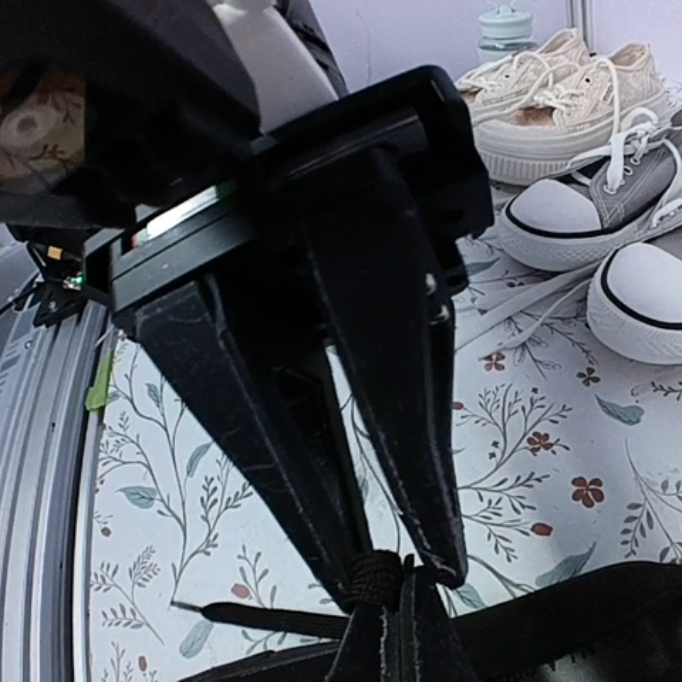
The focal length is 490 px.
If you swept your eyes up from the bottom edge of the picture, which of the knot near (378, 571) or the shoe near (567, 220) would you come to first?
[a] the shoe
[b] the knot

[b]

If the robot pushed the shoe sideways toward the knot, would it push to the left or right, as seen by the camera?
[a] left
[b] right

[a]

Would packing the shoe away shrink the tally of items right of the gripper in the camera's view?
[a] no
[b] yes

[b]

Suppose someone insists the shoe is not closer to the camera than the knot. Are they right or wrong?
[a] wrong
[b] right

[b]

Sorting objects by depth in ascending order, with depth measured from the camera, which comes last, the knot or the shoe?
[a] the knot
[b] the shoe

[b]

